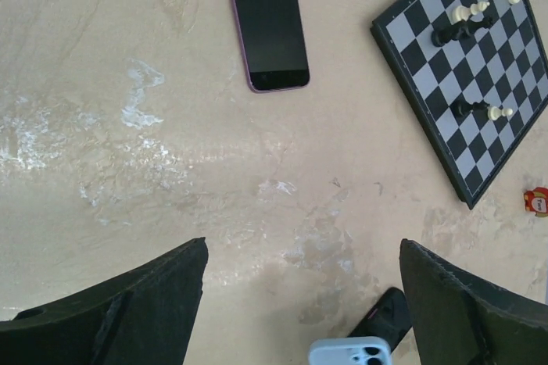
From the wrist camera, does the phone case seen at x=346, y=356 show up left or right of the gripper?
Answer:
Right.
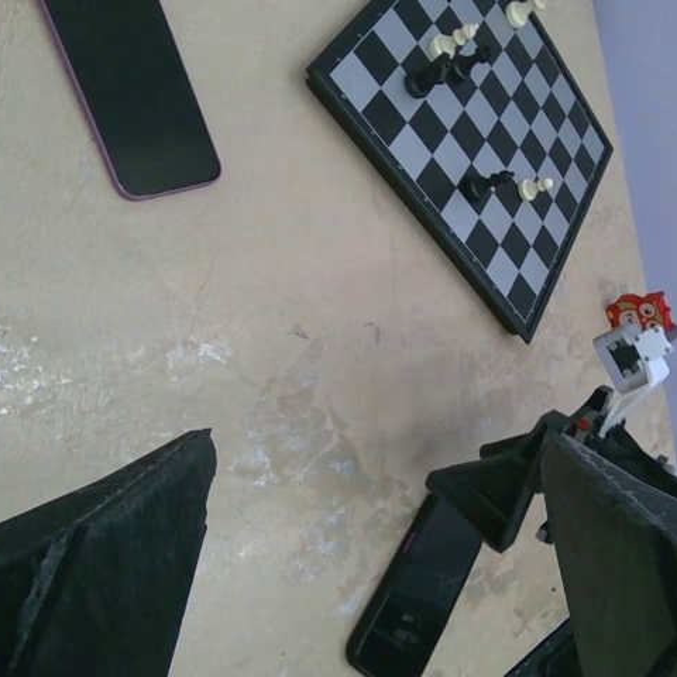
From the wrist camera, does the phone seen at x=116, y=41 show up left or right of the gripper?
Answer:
Left.
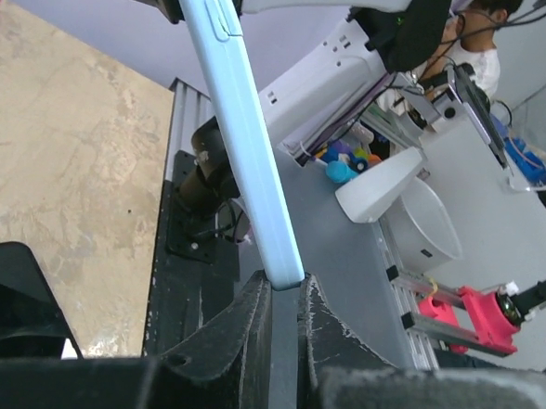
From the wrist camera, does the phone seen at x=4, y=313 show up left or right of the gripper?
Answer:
Left.
